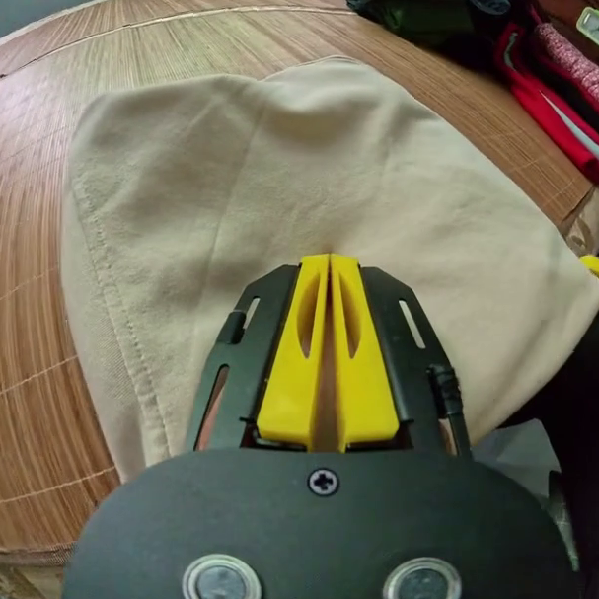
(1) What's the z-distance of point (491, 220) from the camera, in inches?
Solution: 7.3 inches
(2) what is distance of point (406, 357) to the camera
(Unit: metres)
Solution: 0.080 metres
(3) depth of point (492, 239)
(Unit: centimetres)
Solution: 18.0 centimetres
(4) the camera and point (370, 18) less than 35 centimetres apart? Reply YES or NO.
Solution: NO
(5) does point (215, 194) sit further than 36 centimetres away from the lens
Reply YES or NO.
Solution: NO
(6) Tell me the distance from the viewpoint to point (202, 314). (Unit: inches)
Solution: 6.1 inches
